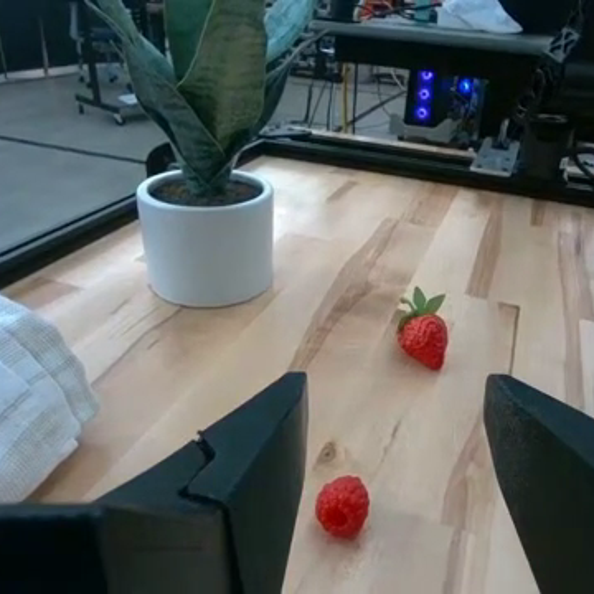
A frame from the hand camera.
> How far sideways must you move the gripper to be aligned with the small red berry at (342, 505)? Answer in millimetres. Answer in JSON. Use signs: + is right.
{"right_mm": -15}
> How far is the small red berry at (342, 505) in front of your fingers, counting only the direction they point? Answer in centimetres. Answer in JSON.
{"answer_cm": 11}
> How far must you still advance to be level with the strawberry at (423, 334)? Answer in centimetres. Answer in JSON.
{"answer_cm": 25}
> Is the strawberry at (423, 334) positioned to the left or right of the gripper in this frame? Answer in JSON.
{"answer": "right"}
